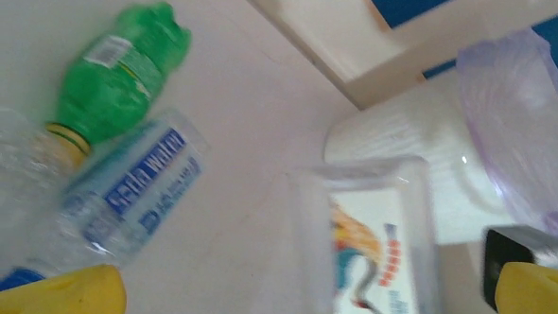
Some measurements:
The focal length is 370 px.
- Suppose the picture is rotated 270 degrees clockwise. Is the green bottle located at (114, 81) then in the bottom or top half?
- bottom
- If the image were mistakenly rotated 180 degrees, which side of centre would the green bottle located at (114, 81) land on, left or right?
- right
